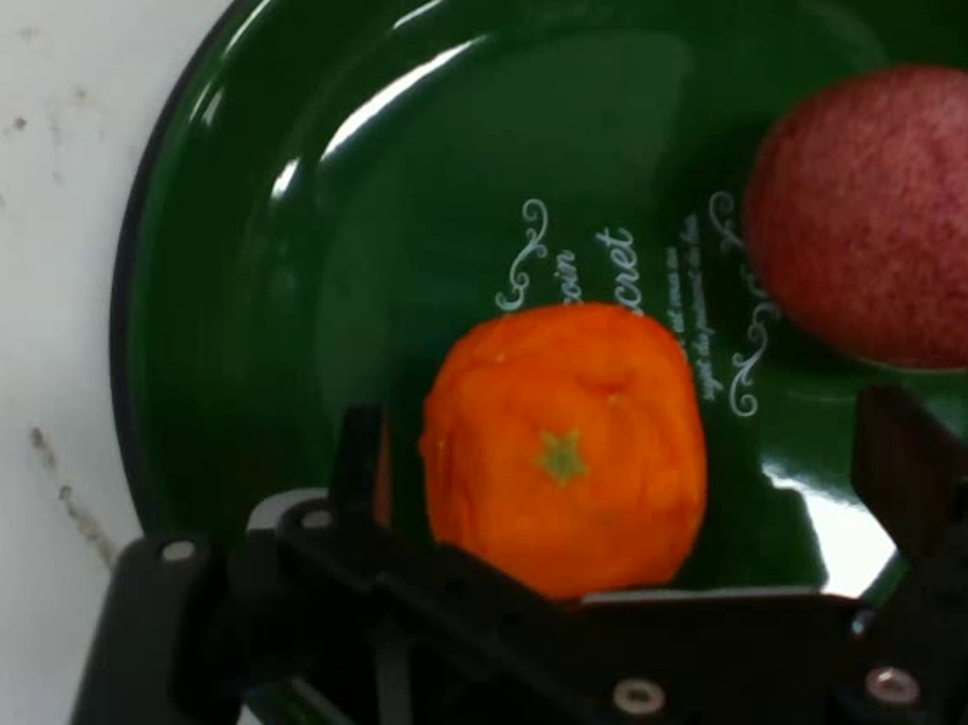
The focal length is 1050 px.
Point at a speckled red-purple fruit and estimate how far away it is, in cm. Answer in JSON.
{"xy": [874, 201], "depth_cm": 18.7}
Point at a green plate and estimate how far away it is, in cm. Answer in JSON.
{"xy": [483, 103], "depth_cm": 24.3}
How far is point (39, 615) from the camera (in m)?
0.231
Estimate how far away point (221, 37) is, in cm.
22.8
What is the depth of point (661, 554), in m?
0.180
